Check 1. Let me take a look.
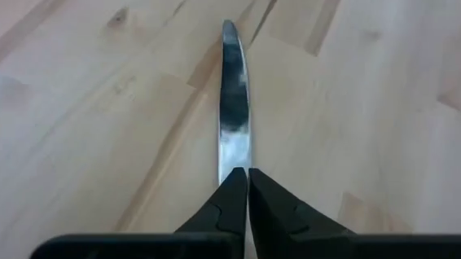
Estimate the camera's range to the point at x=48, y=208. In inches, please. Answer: 4.8 in.
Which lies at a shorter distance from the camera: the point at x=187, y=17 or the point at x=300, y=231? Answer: The point at x=300, y=231.
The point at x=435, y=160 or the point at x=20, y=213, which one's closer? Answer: The point at x=20, y=213.
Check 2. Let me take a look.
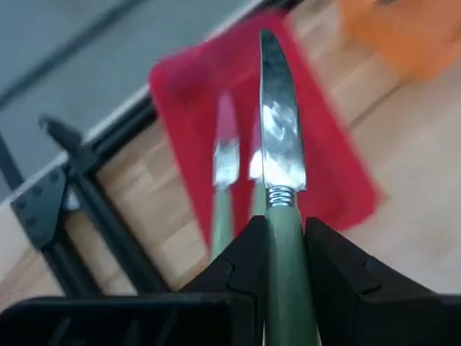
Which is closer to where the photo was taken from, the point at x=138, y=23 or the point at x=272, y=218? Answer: The point at x=272, y=218.
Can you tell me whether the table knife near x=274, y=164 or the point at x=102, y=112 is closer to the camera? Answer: The table knife near x=274, y=164.
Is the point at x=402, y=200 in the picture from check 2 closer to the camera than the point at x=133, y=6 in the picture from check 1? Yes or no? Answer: No.
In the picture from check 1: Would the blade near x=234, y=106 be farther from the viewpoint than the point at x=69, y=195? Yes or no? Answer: Yes.
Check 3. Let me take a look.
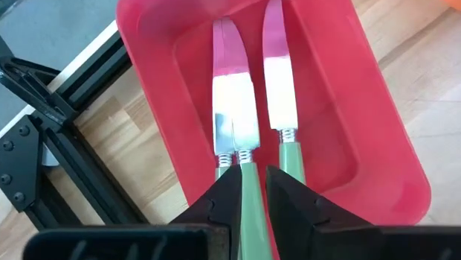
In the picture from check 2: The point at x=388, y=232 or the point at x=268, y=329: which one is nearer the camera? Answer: The point at x=268, y=329.
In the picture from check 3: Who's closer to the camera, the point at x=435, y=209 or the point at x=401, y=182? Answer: The point at x=401, y=182.
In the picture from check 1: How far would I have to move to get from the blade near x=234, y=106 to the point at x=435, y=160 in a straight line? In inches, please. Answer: 5.2 in.
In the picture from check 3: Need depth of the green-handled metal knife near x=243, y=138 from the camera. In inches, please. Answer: 6.0 in.
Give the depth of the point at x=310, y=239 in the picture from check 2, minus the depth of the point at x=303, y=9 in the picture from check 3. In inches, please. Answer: -4.0 in.
